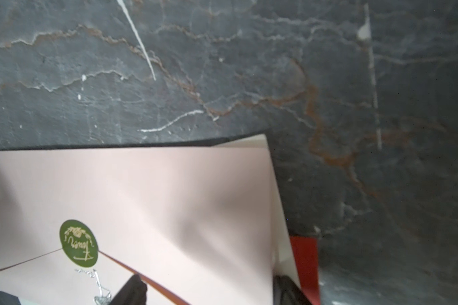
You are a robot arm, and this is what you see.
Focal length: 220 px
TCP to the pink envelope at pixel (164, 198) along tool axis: 2.4 centimeters.
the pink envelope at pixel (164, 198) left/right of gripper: Left.
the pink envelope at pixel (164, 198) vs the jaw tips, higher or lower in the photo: Higher.
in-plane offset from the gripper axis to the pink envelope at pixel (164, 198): Left by 2.4 centimeters, up by 2.4 centimeters.
